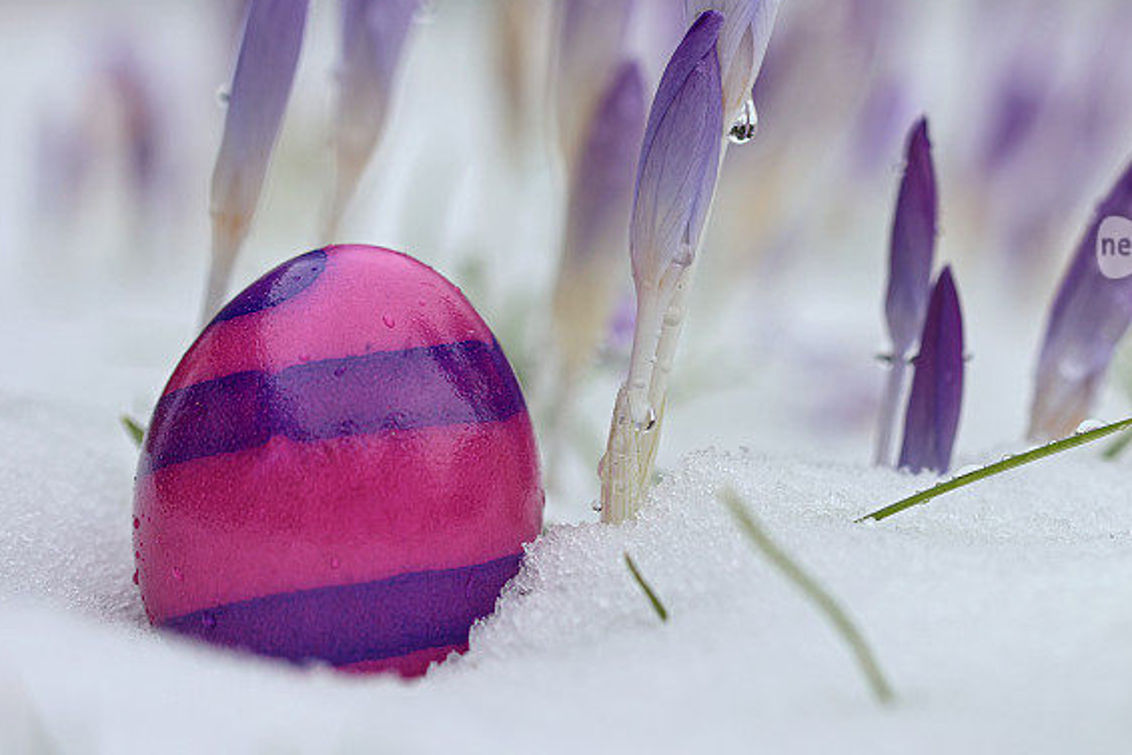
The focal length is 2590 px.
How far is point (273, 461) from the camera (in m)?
0.279
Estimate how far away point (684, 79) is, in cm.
28.3
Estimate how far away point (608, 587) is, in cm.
28.1
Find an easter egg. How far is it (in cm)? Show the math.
Location: (337, 471)
Edge pixels: (241, 647), (441, 279)
Span in pixels = √((441 - 241)² + (647 - 279)²) = 419 px
Physical span ≈ 4.6 cm
Depth = focal length × physical span / span in pixels = 2590 × 4.6 / 419 = 28.4 cm
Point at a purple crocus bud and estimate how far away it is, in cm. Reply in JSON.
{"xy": [261, 89], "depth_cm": 32.2}
